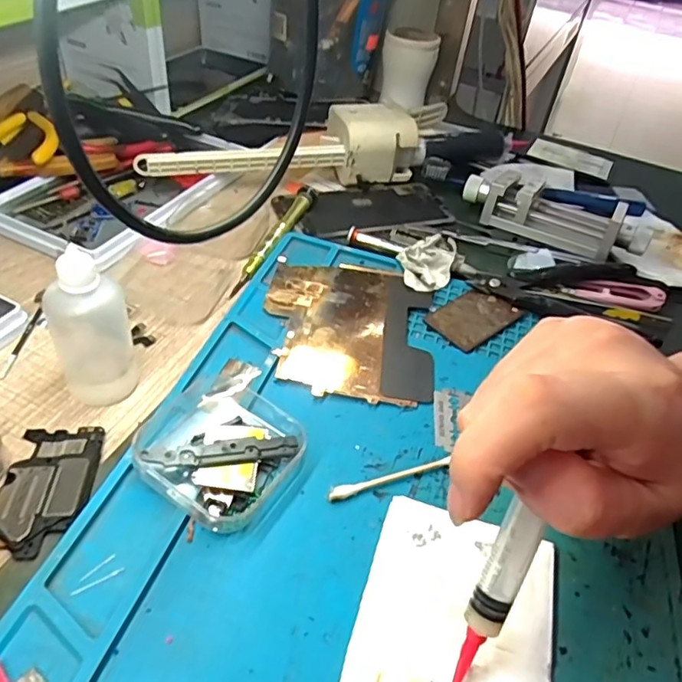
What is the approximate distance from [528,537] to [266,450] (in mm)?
123

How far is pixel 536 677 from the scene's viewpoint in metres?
0.21

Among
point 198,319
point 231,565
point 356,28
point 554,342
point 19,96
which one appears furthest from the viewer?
point 356,28

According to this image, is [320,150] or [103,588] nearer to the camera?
[103,588]

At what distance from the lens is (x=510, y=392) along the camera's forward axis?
0.16 metres

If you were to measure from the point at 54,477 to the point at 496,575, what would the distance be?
0.618 feet

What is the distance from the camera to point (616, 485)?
0.569 feet

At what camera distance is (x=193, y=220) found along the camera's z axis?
424 mm

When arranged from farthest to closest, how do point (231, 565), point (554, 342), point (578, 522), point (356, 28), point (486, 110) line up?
point (486, 110) → point (356, 28) → point (231, 565) → point (554, 342) → point (578, 522)

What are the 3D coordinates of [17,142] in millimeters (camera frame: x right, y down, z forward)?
(-242, -148, 424)

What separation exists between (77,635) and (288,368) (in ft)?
0.50

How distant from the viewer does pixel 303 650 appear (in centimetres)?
20.9

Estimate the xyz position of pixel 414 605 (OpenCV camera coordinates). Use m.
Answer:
(0.029, 0.104, 0.223)

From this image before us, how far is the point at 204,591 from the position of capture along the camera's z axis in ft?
0.72

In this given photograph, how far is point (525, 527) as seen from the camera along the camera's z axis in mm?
188

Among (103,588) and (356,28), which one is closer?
(103,588)

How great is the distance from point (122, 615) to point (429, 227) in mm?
333

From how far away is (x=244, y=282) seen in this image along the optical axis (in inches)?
14.52

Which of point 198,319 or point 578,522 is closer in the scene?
point 578,522

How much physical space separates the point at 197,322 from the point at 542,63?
1.78m

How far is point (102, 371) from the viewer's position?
0.27 meters

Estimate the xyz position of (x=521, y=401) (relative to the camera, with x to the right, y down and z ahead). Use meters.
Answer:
(0.050, 0.017, 0.155)

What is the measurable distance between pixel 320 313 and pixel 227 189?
17.4 centimetres
